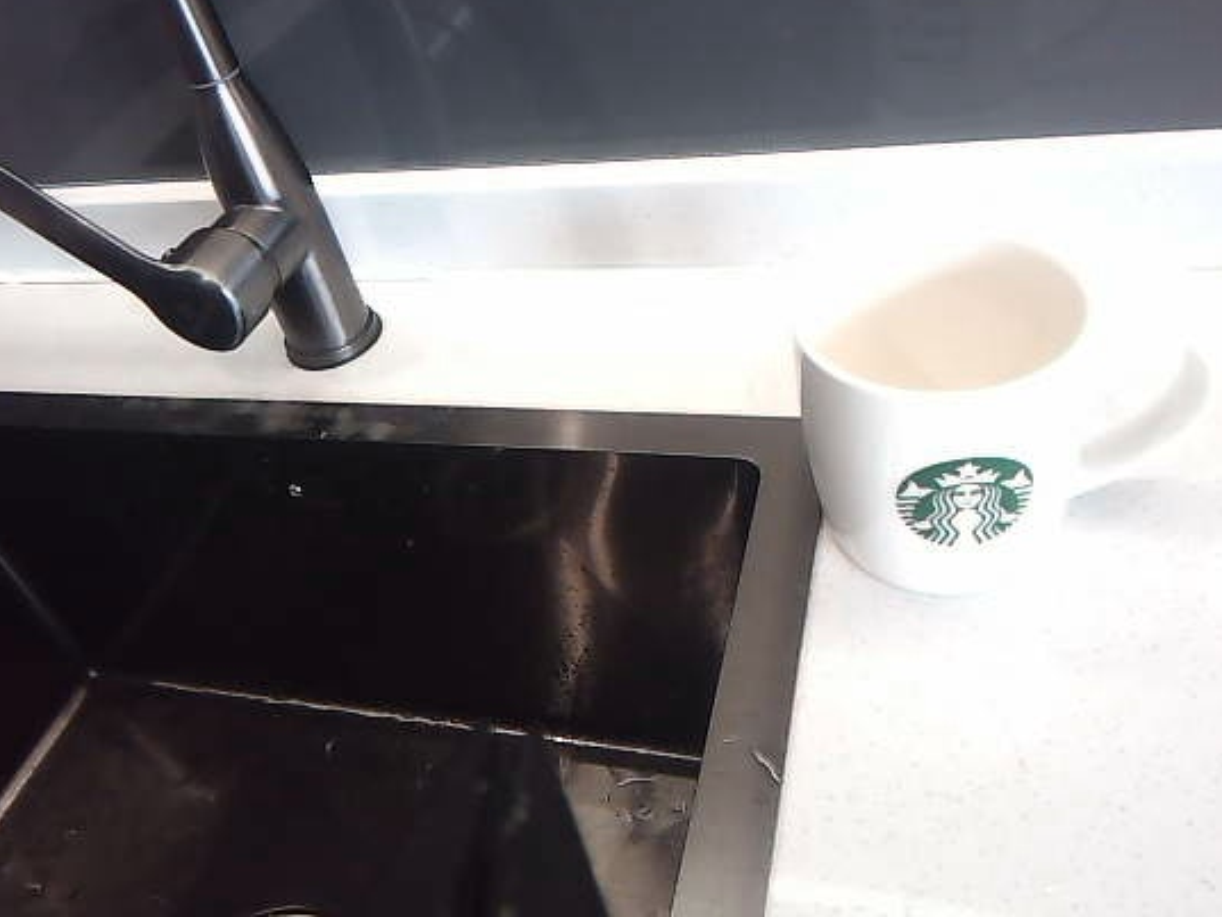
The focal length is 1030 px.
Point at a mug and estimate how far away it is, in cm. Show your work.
Location: (943, 494)
Edges: (912, 258), (1055, 519)
Size in pixels = sqrt((1055 - 912)^2 + (519 - 258)^2) = 298 px
Actual size: about 9.3 cm
Depth = focal length * actual size / size in pixels = 1030 * 9.3 / 298 = 32.1 cm
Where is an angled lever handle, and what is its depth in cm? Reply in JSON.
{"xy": [215, 285], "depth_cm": 41.7}
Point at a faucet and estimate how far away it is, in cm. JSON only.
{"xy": [269, 255], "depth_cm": 44.6}
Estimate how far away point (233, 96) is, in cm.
43.2
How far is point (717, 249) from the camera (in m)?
0.495
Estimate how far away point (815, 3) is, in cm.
42.9
